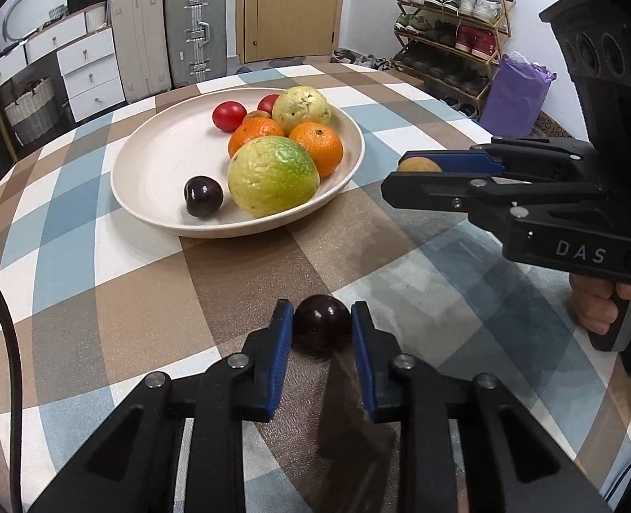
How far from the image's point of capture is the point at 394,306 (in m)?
0.14

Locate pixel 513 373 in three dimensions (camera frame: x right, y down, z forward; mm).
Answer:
(112, 70, 118)

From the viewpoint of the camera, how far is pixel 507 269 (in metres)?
0.16

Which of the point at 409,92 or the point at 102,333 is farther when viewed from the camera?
the point at 409,92

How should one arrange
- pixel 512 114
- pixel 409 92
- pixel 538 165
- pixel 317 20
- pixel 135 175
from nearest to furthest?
pixel 538 165 < pixel 135 175 < pixel 409 92 < pixel 512 114 < pixel 317 20

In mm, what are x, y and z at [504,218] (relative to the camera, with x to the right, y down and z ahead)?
(68, -12, 82)

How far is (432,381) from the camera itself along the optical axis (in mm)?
70

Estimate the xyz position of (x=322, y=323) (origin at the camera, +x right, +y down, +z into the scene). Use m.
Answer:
(0.003, 0.028, 0.114)

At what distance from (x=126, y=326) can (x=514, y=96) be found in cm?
147.8

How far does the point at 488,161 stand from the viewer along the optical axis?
124 millimetres

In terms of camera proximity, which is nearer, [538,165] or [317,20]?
[538,165]

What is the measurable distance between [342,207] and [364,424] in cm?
13.4

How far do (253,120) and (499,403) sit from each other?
8.06 inches

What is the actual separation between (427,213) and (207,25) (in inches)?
62.88

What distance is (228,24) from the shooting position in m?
1.41

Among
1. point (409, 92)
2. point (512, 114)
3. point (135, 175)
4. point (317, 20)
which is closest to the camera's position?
point (135, 175)

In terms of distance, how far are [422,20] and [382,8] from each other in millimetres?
594

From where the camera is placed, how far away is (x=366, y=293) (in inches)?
5.77

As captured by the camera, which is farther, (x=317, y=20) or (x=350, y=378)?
(x=317, y=20)

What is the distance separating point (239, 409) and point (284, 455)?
50 millimetres

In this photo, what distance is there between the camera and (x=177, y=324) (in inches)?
4.98

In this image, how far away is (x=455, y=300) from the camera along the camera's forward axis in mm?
146

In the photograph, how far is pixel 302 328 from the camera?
11.6 centimetres
